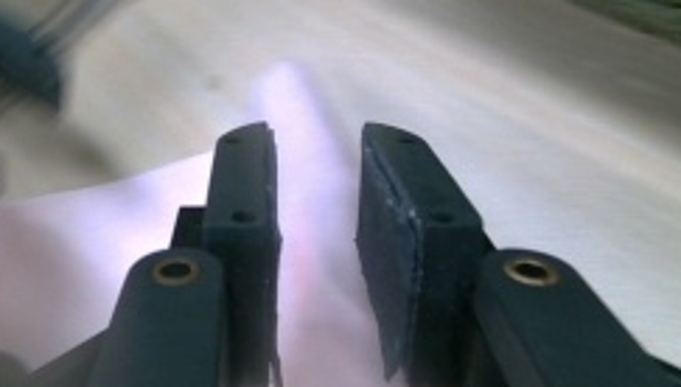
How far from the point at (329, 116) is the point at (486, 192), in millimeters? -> approx 48 millimeters
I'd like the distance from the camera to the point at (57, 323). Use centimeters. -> Approximately 17.0 centimeters.
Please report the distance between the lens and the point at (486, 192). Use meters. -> 0.151 meters or so.
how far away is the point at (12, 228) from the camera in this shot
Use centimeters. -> I'd estimate 19.0 centimeters.
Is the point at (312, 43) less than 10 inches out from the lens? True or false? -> True.
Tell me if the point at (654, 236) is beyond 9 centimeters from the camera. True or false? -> True.
